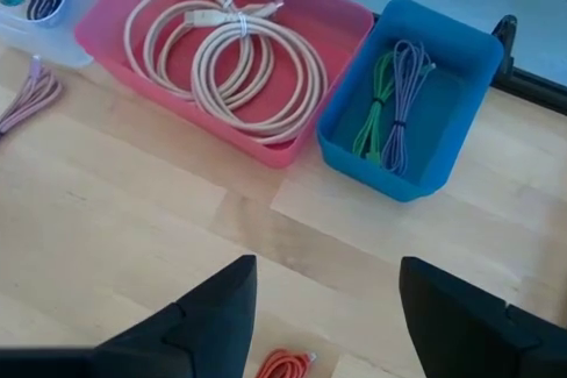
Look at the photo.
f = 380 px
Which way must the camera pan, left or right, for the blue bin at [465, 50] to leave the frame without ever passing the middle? left
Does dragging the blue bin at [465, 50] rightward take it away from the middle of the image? yes
